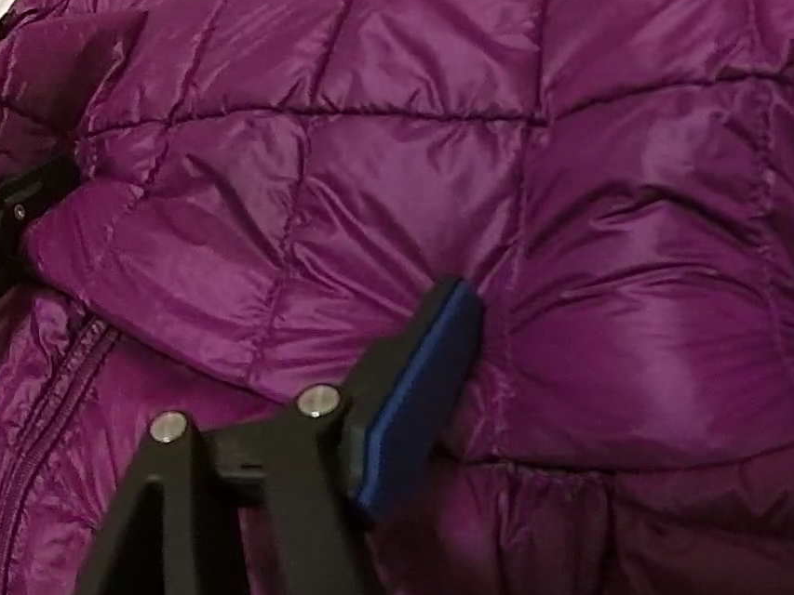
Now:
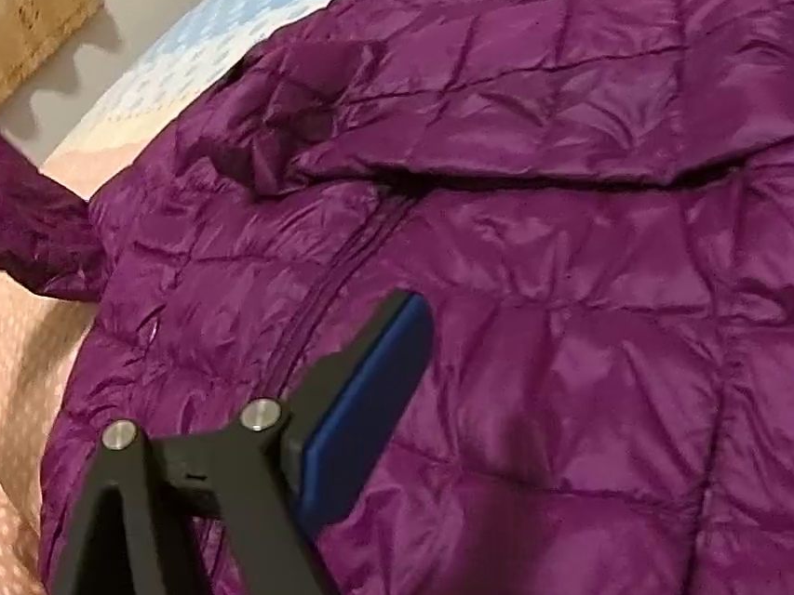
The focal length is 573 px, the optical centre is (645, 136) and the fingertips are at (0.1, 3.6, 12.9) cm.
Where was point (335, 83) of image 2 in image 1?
[70, 99]
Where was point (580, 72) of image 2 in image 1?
[345, 138]
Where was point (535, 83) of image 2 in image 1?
[275, 145]
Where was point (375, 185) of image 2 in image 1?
[68, 308]
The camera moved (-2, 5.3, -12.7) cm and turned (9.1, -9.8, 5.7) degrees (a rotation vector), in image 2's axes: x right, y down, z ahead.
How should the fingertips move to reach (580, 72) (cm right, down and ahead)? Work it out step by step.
Same point in image 1: (345, 138)
Lens distortion: large, but it mostly cancels out here
With the camera's turn undone = (345, 138) rotated by (-9.1, 9.8, -5.7) degrees = (463, 250)
Parallax in y = 250 - 72 = 178 px
Pixels from centre = 250 - 136 = 114 px
Depth = (focal length · move down - pixels from centre · move ahead) / parallax = (573 · 5.3 - 114 · (-12.7)) / 178 = (3036.9 - (-1447.8)) / 178 = 4484.7 / 178 = 25.2 cm
Right of the camera = (x - centre x) · depth / focal length = (580 - 645) · 25.2 / 573 = -2.9 cm
Down from the camera = (y - centre y) · depth / focal length = (72 - 136) · 25.2 / 573 = -2.8 cm
From the fingertips = (right, down, depth) - fingertips = (-2.9, -2.8, 25.2) - (0.1, 3.6, 12.9) = (-3.0, -6.4, 12.3) cm
Between the fingers? no
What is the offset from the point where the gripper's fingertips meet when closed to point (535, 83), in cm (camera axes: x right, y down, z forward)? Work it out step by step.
Same point in image 1: (275, 145)
Lens distortion: large, but it mostly cancels out here
With the camera's turn undone = (275, 145) rotated by (-9.1, 9.8, -5.7) degrees = (402, 262)
Parallax in y = 262 - 83 = 179 px
Pixels from centre = 262 - 136 = 126 px
Depth = (focal length · move down - pixels from centre · move ahead) / parallax = (573 · 5.3 - 126 · (-12.7)) / 179 = (3036.9 - (-1600.2)) / 179 = 4637.1 / 179 = 25.9 cm
Right of the camera = (x - centre x) · depth / focal length = (535 - 645) · 25.9 / 573 = -5.0 cm
Down from the camera = (y - centre y) · depth / focal length = (83 - 136) · 25.9 / 573 = -2.4 cm
From the fingertips = (right, down, depth) - fingertips = (-5.0, -2.4, 25.9) - (0.1, 3.6, 12.9) = (-5.1, -6.0, 13.0) cm
Between the fingers? no
